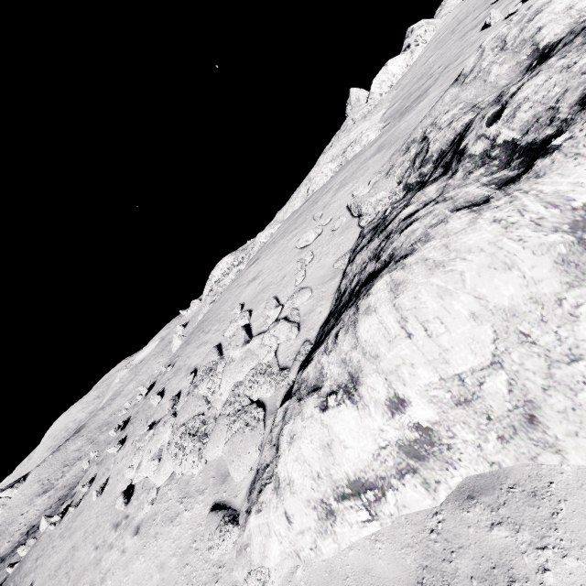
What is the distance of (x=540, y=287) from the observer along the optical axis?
330 cm

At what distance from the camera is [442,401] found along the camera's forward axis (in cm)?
369

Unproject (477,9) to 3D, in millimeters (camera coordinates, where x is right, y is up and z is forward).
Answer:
(11856, 18210, 18828)

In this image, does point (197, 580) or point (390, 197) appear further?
point (390, 197)

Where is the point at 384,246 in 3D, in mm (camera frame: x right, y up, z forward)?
(1711, 869, 5504)

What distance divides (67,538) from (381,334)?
13.5 m

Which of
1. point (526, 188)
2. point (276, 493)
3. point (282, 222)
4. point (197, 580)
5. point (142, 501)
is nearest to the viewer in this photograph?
point (526, 188)

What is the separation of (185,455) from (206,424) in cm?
87

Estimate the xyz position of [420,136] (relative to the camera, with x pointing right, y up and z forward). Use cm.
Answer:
(424, 519, 973)

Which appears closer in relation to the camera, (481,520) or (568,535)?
(568,535)

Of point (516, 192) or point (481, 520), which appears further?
point (516, 192)

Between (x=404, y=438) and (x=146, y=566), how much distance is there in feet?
21.4

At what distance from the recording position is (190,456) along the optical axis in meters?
7.27

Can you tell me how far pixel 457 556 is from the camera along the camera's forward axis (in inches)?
128

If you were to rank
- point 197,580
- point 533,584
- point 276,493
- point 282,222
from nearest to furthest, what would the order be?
point 533,584
point 276,493
point 197,580
point 282,222

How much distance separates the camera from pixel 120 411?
64.1 metres

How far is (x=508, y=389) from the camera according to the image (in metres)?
3.41

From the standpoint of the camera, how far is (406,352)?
3.78 meters

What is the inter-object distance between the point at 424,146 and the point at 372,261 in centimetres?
553

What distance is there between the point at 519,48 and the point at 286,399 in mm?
10939

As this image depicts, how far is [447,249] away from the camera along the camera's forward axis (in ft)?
12.8

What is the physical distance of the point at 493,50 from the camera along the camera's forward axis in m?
8.80

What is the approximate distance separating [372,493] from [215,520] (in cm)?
355
